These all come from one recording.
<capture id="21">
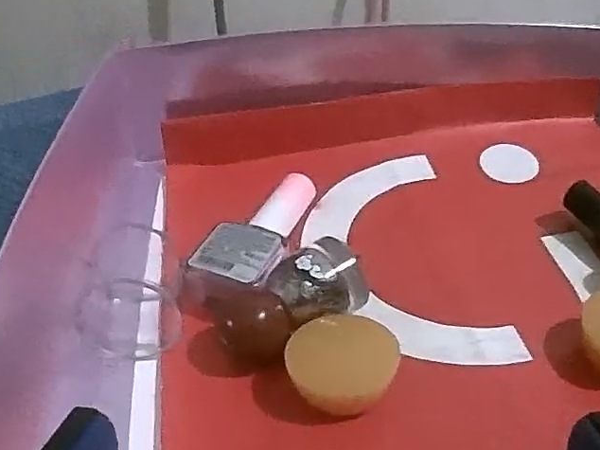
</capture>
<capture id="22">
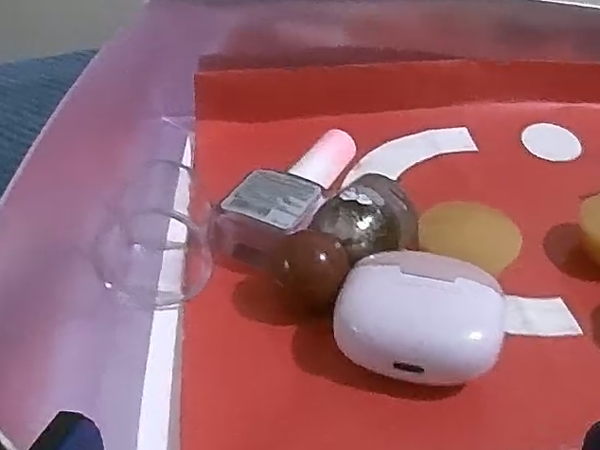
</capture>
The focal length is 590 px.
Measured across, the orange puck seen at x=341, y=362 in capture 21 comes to 4 cm.
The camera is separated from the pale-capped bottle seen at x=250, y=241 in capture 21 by 23 cm.
